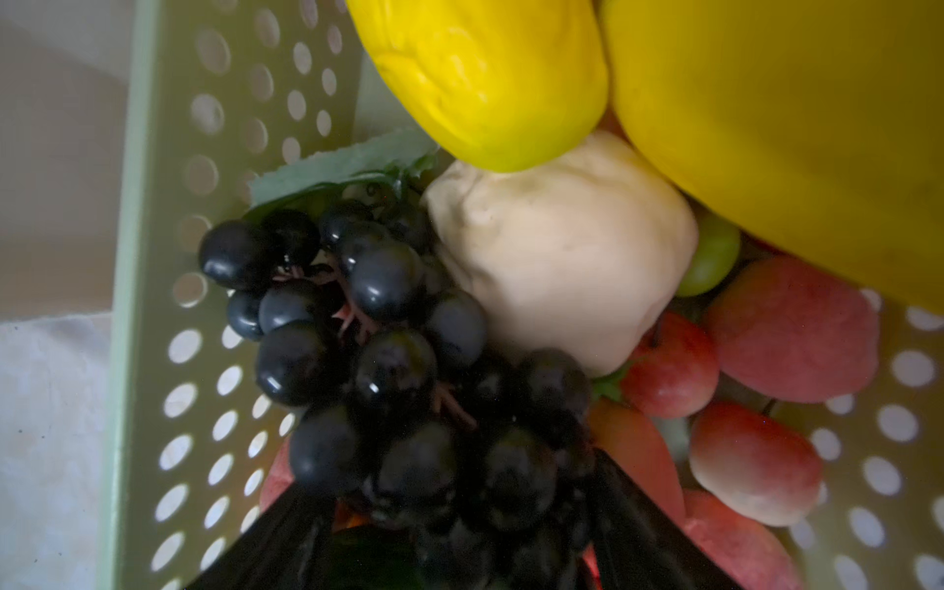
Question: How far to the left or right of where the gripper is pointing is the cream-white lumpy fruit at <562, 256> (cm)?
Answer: right: 2.5 cm

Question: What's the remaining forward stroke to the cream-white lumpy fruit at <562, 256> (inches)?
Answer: 0.4 in

